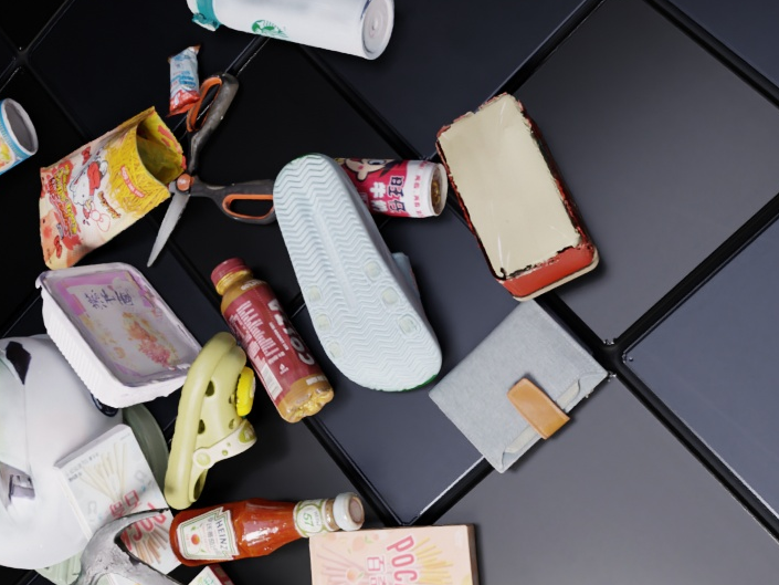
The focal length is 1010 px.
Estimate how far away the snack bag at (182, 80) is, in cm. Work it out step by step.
Edge pixels: (184, 49), (184, 113)
Physical size ≈ 7.0 cm
Size in the image = 113 - 49 = 64 px
Depth = focal length × physical size / size in the image = 1010 × 7.0 / 64 = 110.5 cm
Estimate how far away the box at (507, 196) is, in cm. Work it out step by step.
Edge pixels: (470, 112), (558, 287)
Physical size ≈ 17.3 cm
Size in the image = √((558 - 470)² + (287 - 112)²) = 196 px
Depth = focal length × physical size / size in the image = 1010 × 17.3 / 196 = 89.1 cm
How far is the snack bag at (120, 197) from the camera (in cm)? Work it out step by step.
Edge pixels: (40, 242), (181, 146)
Physical size ≈ 19.0 cm
Size in the image = √((181 - 40)² + (242 - 146)²) = 171 px
Depth = focal length × physical size / size in the image = 1010 × 19.0 / 171 = 112.2 cm
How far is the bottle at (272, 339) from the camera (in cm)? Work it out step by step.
Edge pixels: (221, 262), (315, 414)
Physical size ≈ 17.9 cm
Size in the image = √((315 - 221)² + (414 - 262)²) = 179 px
Depth = focal length × physical size / size in the image = 1010 × 17.9 / 179 = 101.0 cm
